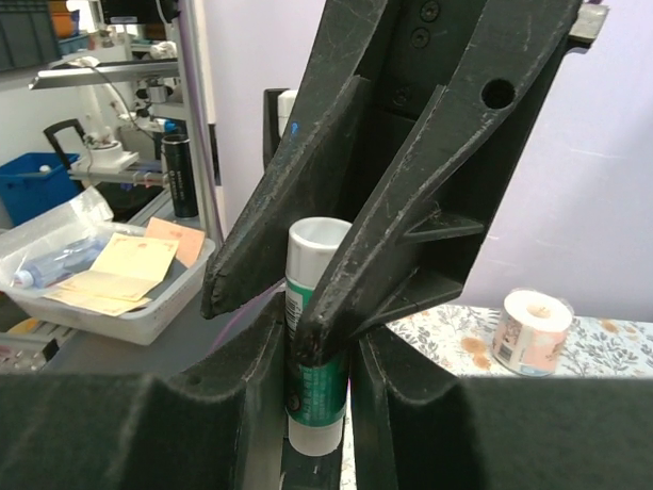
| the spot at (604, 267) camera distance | 852 mm |
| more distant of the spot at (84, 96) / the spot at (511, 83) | The spot at (84, 96) |
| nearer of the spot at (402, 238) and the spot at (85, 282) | The spot at (402, 238) |
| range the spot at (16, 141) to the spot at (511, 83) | 2763 mm |
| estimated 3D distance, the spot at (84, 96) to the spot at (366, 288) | 1445 mm |
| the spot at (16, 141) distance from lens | 2214 mm |
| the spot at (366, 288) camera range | 91 mm |
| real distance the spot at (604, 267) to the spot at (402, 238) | 933 mm |
